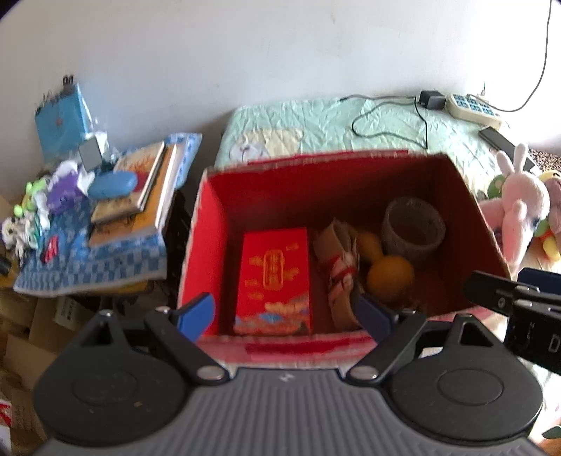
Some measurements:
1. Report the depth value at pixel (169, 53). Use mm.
476 mm
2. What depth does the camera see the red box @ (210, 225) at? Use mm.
284 mm
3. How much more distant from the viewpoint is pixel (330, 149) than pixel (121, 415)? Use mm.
446 mm
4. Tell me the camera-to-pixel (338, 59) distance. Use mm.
521 mm
